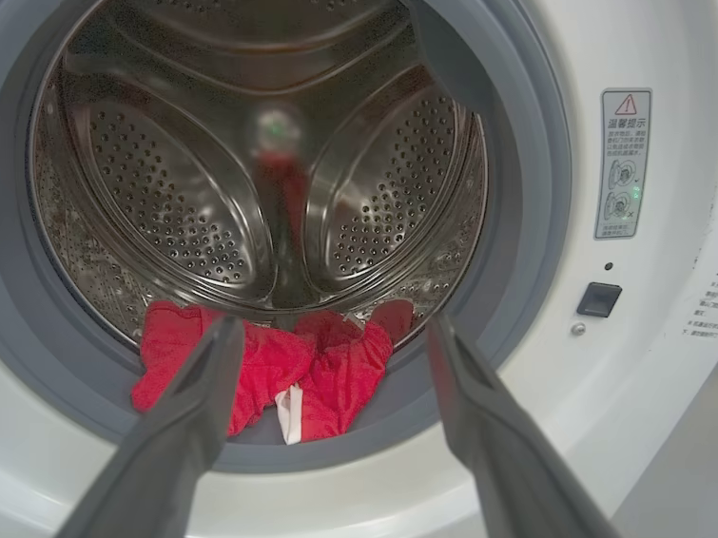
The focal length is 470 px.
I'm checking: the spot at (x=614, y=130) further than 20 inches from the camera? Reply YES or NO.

NO

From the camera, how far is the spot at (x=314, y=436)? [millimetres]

302 millimetres

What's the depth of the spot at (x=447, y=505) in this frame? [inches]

13.3 inches

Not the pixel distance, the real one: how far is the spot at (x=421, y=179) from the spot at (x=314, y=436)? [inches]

13.8 inches

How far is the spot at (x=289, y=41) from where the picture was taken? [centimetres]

47.5 centimetres

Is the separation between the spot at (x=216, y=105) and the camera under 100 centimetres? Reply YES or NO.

YES

